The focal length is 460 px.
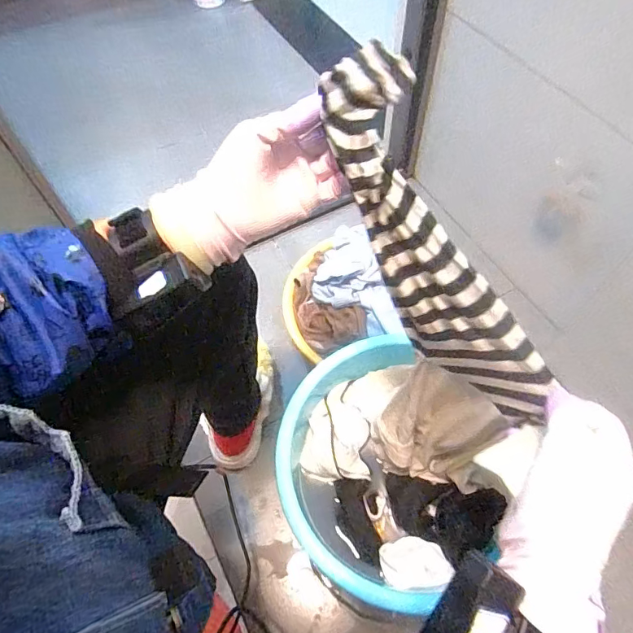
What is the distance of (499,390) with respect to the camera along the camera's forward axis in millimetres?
371

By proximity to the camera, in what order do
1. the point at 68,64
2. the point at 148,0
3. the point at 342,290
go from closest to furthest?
the point at 342,290, the point at 68,64, the point at 148,0

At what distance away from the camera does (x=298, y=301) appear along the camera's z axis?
0.850m

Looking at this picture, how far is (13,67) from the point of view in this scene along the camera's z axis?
133.2 centimetres

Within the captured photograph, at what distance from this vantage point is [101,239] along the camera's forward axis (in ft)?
1.134

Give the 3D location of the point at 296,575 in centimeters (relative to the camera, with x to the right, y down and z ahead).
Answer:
(-3.0, 40.9, 72.9)

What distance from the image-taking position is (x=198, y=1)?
5.194ft

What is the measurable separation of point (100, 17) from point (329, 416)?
1488 mm

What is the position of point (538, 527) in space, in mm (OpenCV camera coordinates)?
(134, 127, 271)

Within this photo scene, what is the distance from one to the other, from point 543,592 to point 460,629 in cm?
5.8

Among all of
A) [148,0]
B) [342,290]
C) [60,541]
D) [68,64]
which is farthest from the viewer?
[148,0]

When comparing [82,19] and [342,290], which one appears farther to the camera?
[82,19]

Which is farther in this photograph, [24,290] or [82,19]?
[82,19]

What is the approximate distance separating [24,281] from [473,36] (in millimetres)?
902

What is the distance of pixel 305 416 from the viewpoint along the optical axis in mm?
621

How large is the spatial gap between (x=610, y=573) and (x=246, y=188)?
3.010 feet

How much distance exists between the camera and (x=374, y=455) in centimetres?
59.8

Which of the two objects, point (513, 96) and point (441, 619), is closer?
point (441, 619)

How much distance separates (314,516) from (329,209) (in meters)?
0.738

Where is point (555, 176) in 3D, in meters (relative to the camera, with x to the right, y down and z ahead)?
(0.409, -0.240, 0.767)

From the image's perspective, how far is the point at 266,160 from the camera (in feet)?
1.148

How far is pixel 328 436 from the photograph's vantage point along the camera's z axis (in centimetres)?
60.3

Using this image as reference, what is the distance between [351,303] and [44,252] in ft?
1.724
